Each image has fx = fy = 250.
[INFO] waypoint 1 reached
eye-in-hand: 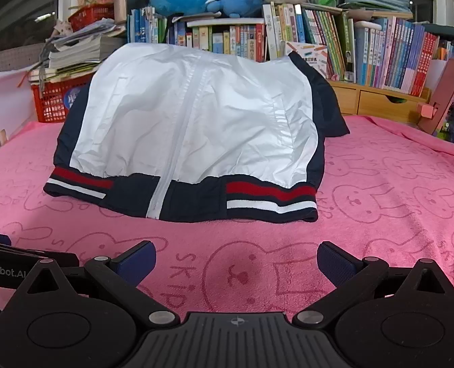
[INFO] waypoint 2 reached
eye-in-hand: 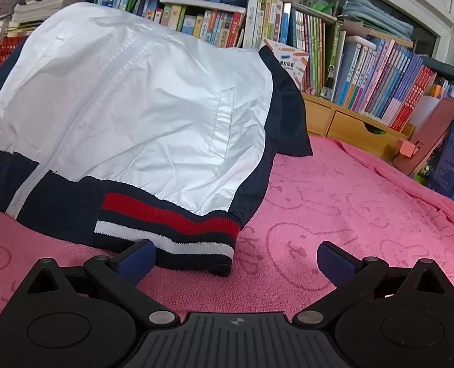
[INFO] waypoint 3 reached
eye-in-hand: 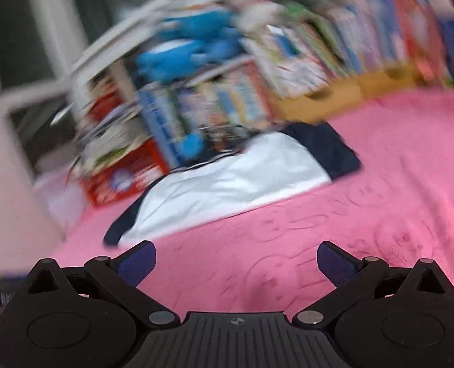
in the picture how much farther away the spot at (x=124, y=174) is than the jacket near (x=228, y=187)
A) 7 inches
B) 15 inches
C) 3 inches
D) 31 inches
B
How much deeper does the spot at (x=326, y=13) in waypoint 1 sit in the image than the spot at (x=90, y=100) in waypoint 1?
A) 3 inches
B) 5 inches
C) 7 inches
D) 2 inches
C
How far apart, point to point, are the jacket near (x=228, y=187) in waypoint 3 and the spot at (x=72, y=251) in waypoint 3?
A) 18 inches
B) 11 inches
A
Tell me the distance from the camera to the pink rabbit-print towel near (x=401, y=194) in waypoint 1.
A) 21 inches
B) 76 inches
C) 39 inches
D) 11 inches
D
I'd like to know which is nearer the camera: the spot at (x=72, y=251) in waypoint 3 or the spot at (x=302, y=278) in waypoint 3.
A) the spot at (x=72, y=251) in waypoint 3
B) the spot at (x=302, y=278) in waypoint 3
B
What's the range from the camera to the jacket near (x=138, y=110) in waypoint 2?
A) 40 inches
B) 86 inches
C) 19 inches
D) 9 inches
D
